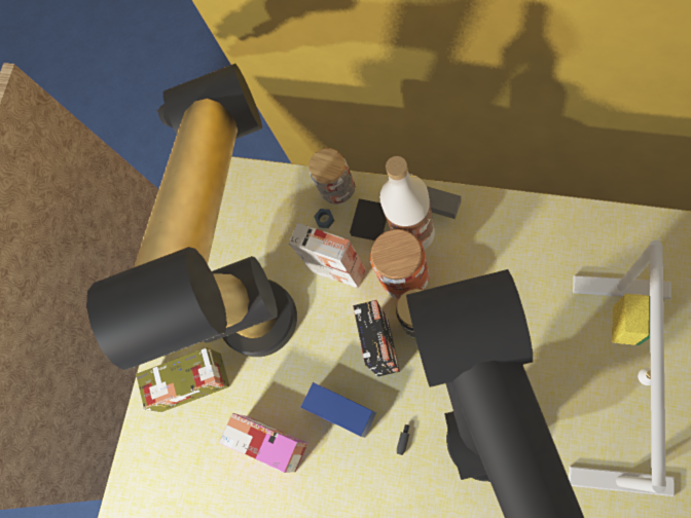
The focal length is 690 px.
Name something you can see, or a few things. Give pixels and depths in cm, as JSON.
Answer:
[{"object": "jar", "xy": [399, 262], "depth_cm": 109.6}, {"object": "box", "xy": [182, 380], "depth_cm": 118.1}, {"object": "sponge", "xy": [631, 320], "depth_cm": 92.5}]

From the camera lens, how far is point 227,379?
123.8 cm

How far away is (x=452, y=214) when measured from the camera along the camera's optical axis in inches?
48.36

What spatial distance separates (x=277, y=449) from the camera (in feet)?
3.655

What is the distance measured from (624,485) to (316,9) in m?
0.950

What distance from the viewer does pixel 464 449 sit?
38.01 inches

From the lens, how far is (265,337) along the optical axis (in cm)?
121.4

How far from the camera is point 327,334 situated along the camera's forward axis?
1232 millimetres

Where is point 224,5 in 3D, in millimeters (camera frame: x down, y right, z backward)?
(-472, -224, -1298)

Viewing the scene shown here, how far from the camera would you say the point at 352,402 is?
1.141m

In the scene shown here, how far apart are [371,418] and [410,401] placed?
7.4 cm

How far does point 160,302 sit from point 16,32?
208.0 centimetres

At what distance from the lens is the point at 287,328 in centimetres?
121.2

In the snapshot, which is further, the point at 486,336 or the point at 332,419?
the point at 332,419

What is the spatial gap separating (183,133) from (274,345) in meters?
0.415

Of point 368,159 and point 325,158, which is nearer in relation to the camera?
point 325,158

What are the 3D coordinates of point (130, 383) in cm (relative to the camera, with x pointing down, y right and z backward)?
(30.4, -52.2, -170.6)

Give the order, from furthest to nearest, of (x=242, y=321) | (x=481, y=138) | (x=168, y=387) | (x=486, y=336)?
(x=481, y=138) > (x=168, y=387) > (x=242, y=321) > (x=486, y=336)
